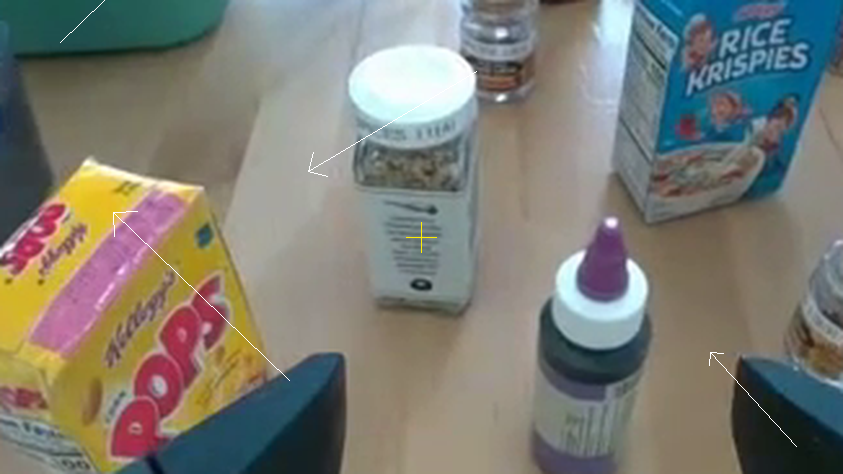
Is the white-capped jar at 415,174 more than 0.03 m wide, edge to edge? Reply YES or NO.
YES.
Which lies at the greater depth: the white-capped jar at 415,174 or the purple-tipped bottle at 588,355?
The white-capped jar.
